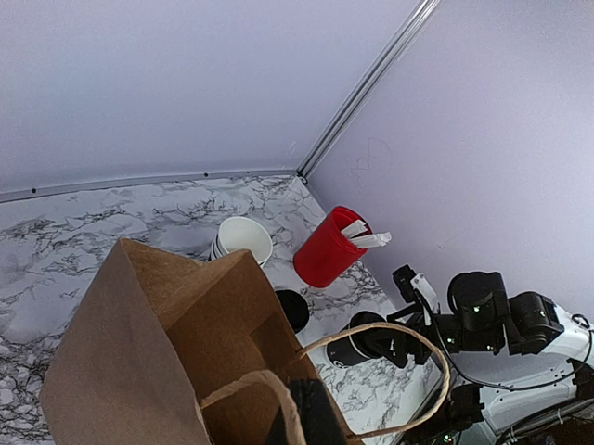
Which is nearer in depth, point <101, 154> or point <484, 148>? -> Point <101, 154>.
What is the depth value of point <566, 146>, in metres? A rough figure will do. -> 0.49 m.
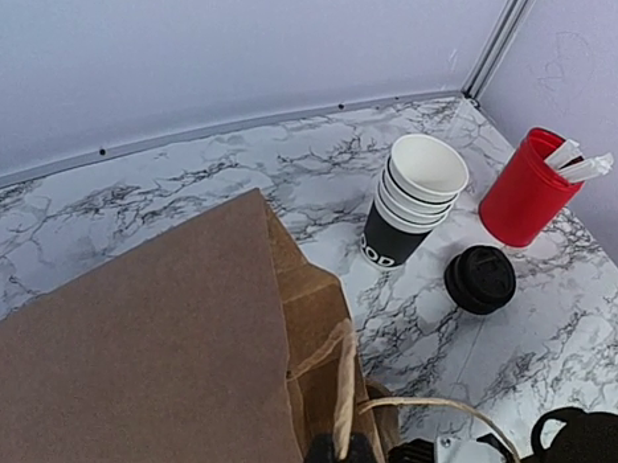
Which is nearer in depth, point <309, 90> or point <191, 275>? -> Point <191, 275>.
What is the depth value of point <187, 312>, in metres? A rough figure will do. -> 0.19 m.
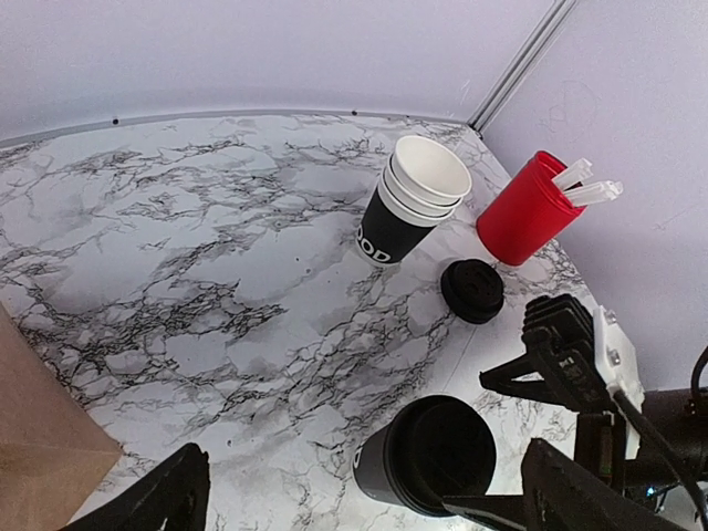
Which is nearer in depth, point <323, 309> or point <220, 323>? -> Point <220, 323>.
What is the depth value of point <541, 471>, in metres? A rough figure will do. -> 0.08 m.
